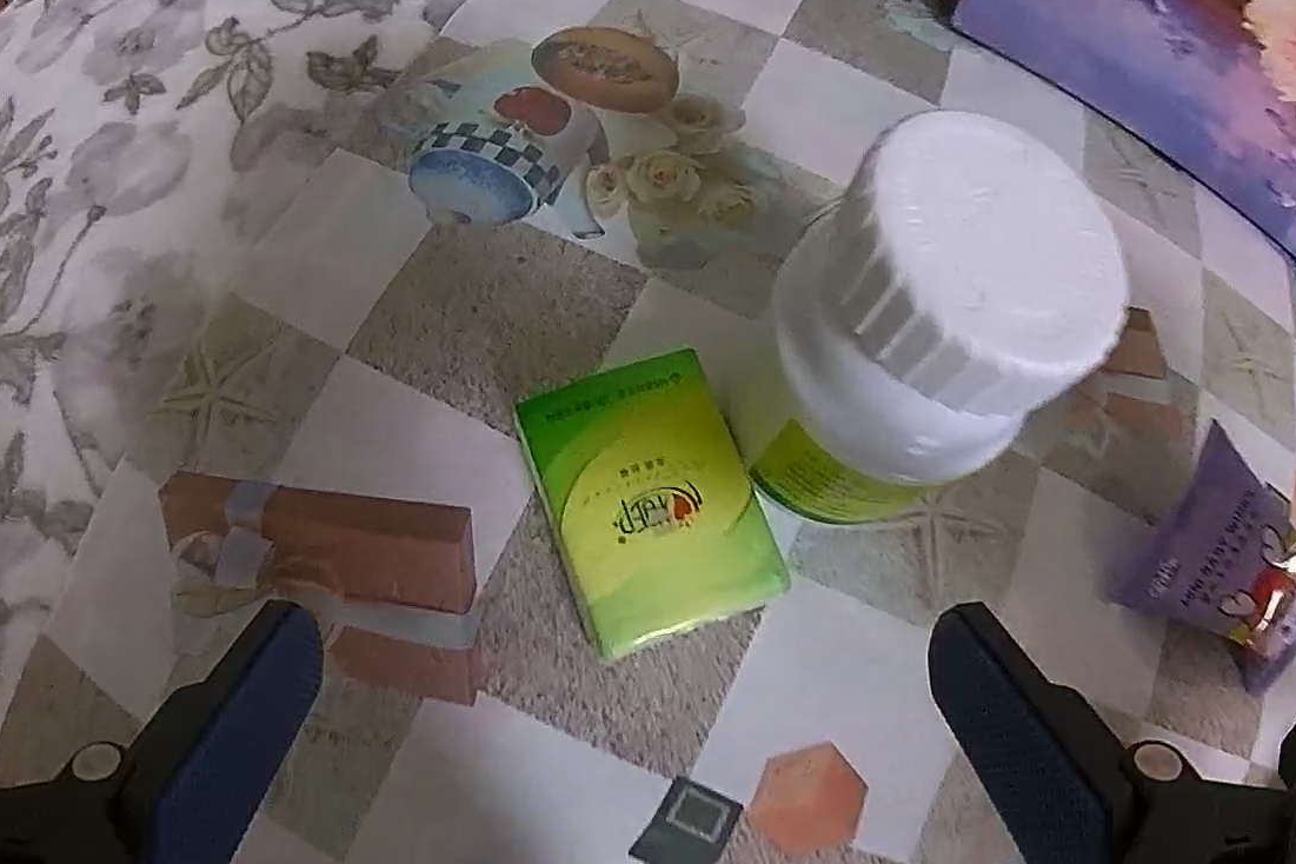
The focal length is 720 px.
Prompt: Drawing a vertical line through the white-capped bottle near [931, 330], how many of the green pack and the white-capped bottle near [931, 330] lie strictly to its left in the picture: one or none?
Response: one

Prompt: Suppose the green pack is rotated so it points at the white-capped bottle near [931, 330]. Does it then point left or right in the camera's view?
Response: right

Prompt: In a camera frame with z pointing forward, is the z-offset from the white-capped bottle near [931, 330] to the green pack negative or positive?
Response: positive

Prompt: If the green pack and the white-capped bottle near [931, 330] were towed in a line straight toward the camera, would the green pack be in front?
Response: no

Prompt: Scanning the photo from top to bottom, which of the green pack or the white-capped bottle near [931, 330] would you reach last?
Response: the green pack

